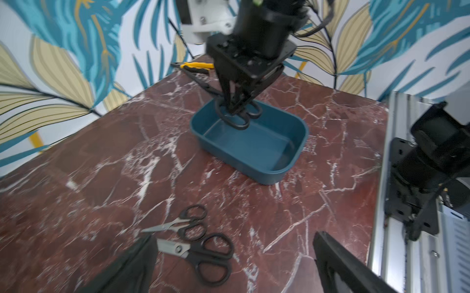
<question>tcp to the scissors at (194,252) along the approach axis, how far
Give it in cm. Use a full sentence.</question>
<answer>The fingertips would draw level with the scissors at (194,252) after a forward move of 10.2 centimetres.</answer>
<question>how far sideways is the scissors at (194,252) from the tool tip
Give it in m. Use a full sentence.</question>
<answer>Lining my fingers up with the scissors at (194,252) takes a sideways move of 0.065 metres to the left.</answer>
